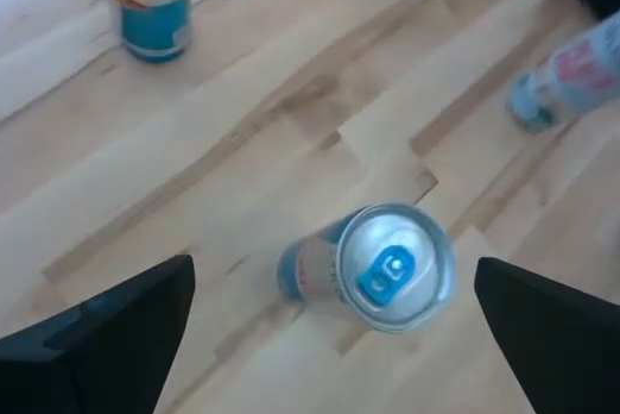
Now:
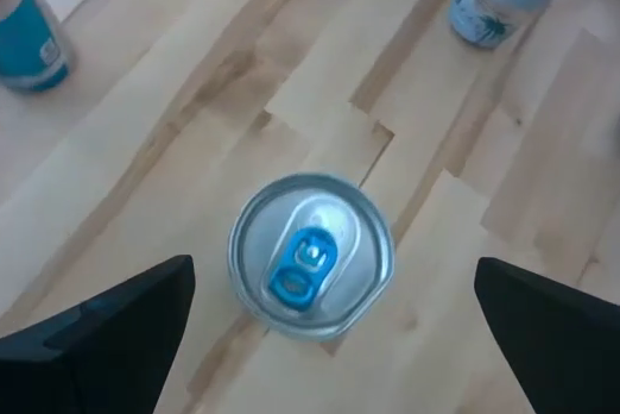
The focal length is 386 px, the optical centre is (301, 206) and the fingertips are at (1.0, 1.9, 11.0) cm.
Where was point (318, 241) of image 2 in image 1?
[402, 258]
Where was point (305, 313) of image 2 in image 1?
[382, 308]
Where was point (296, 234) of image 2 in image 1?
[388, 248]
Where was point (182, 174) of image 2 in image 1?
[254, 167]
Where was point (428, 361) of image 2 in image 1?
[420, 383]
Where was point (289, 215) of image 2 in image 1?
[384, 233]
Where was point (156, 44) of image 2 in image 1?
[259, 49]
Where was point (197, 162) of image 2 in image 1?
[269, 160]
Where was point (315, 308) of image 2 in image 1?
[389, 307]
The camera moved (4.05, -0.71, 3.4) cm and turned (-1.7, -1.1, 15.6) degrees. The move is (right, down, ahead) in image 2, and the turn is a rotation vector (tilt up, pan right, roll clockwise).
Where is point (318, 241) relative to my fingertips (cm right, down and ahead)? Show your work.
In image 1: (402, 258)
Lens distortion: small
Without the rotation = (402, 258) rotated by (1.7, 1.1, -15.6) degrees = (418, 217)
Parallax in x = 418 − 318 = 100 px
Pixels from centre = 418 − 301 = 117 px
Depth = (focal length × move right − pixels from centre × move ahead) / parallax = (386 × 4.05 − 117 × 3.4) / 100 = (1563.3 − 397.8) / 100 = 1165.5 / 100 = 11.7 cm
Right of the camera = (x − centre x) × depth / focal length = (318 − 301) × 11.7 / 386 = 0.5 cm
Down from the camera = (y − centre y) × depth / focal length = (241 − 206) × 11.7 / 386 = 1.1 cm
Offset = (right, down, depth) − fingertips = (0.5, 1.1, 11.7) − (1.0, 1.9, 11.0) = (-0.5, -0.8, 0.7) cm
Is that point where the fingertips would close? maybe
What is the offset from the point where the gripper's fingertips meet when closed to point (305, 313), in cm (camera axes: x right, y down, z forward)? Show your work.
In image 1: (382, 308)
Lens distortion: small
Without the rotation = (382, 308) rotated by (1.7, 1.1, -15.6) degrees = (412, 270)
Parallax in x = 412 − 305 = 107 px
Pixels from centre = 412 − 301 = 111 px
Depth = (focal length × move right − pixels from centre × move ahead) / parallax = (386 × 4.05 − 111 × 3.4) / 107 = (1563.3 − 377.4) / 107 = 1185.9 / 107 = 11.1 cm
Right of the camera = (x − centre x) × depth / focal length = (305 − 301) × 11.1 / 386 = 0.1 cm
Down from the camera = (y − centre y) × depth / focal length = (313 − 206) × 11.1 / 386 = 3.1 cm
Offset = (right, down, depth) − fingertips = (0.1, 3.1, 11.1) − (1.0, 1.9, 11.0) = (-0.9, 1.2, 0.1) cm
Is that point where the fingertips would close? maybe
